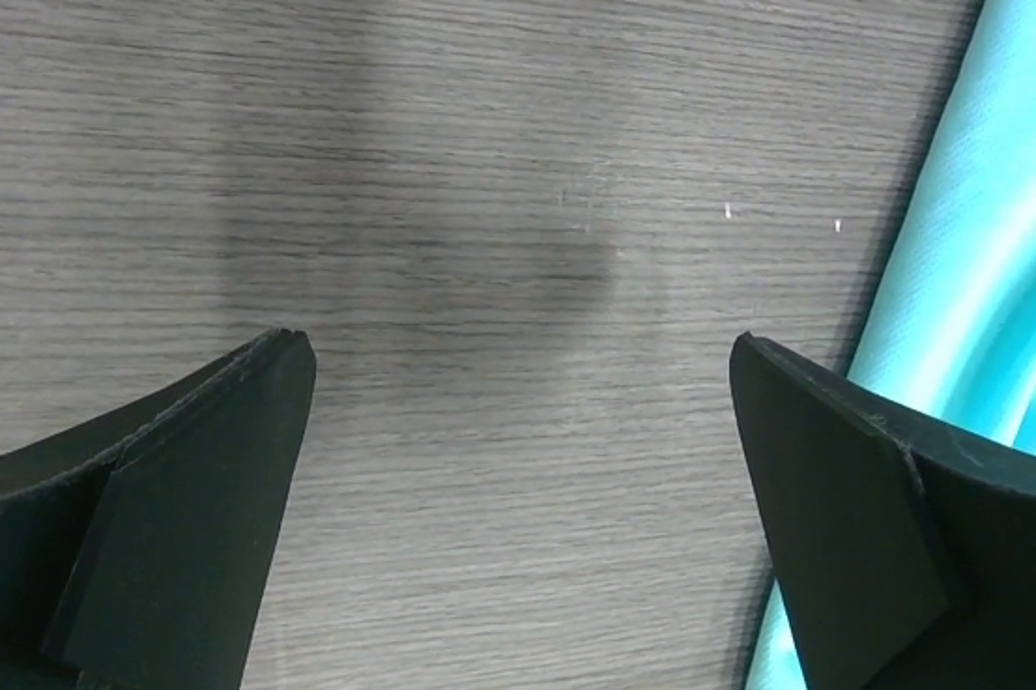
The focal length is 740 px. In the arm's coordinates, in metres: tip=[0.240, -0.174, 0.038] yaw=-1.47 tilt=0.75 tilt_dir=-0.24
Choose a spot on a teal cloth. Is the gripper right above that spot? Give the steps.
Teal cloth: at (997, 335)
Spot straight below the gripper: (488, 324)
Gap right in the picture ≈ 0.146 m
Gap up in the picture ≈ -0.013 m
Picture right, in the arm's axes = (cos(yaw), sin(yaw)) = (cos(-1.47), sin(-1.47)) = (0.101, -0.995)
Picture up, in the arm's axes = (-sin(yaw), cos(yaw)) = (0.995, 0.101)
Move = gap right × picture right + gap up × picture up = 0.146 × (0.101, -0.995) + (-0.013) × (0.995, 0.101) = (0.002, -0.147) m
New position = tip + move = (0.240, -0.174) + (0.002, -0.147) = (0.242, -0.321) m
Length of the move = √(0.002² + (-0.147)²) = 0.147 m
Lined up (within 0.02 m)? 0.147 ≥ 0.02, so no
